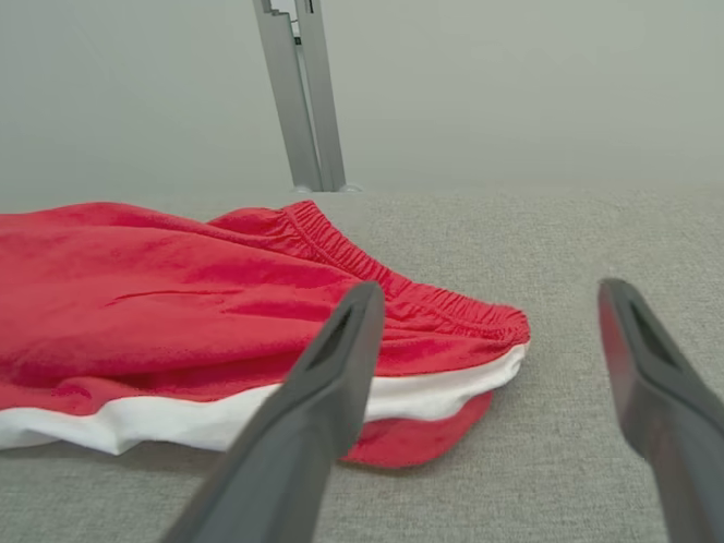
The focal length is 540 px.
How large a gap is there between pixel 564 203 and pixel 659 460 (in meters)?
0.372

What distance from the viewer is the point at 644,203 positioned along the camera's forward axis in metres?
0.403

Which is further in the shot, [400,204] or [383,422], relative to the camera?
[400,204]

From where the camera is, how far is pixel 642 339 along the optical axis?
0.275 ft

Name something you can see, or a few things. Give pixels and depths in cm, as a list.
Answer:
- shorts [132,301]: 27.6 cm

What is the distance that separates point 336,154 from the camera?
0.765m

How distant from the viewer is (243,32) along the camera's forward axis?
2.282ft

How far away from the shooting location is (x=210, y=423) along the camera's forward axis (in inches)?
8.67

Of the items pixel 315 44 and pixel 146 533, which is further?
pixel 315 44

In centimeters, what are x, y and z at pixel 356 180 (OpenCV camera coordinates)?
(-0.6, -12.9, 77.8)

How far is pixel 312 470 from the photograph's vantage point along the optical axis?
0.263ft

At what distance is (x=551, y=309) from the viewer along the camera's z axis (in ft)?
0.969

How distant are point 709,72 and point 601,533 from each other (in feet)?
2.137

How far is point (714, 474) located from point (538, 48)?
676 mm

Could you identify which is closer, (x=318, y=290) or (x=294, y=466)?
(x=294, y=466)

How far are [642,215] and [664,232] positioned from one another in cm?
3.0

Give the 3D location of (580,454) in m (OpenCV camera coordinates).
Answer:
(0.093, 0.078, 0.219)

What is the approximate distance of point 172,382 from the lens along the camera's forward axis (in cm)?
26.1
